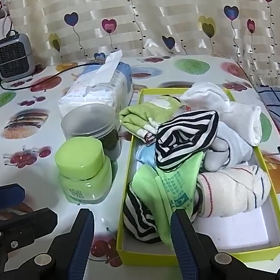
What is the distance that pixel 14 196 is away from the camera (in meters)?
0.16

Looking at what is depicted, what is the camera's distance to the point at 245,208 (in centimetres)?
19.5

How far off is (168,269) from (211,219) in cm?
7.0

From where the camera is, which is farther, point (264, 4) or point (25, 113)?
point (264, 4)

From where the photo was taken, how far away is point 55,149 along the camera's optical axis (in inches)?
13.06

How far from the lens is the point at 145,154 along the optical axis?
0.27 metres

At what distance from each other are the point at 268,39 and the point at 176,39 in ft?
1.07

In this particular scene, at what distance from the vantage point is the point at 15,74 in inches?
23.27

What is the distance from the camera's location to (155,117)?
27.2 centimetres

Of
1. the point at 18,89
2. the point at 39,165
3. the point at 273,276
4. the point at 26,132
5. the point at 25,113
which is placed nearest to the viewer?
the point at 273,276

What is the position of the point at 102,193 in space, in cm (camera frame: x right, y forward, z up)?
(-4.0, 24.2, -5.8)

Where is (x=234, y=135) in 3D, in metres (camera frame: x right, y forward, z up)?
(0.107, 0.246, 0.006)

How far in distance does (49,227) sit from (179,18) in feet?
2.30

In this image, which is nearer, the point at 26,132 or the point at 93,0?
the point at 26,132

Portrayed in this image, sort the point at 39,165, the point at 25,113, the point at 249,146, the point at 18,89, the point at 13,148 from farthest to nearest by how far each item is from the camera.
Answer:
the point at 18,89
the point at 25,113
the point at 13,148
the point at 39,165
the point at 249,146

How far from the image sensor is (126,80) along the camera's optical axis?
382mm

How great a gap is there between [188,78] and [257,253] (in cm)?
39.4

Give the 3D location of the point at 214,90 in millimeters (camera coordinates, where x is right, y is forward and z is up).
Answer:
(95, 278, 64)

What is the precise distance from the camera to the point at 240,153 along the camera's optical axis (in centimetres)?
23.6

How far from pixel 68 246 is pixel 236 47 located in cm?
74.6

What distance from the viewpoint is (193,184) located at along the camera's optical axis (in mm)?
207

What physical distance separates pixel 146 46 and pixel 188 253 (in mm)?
747
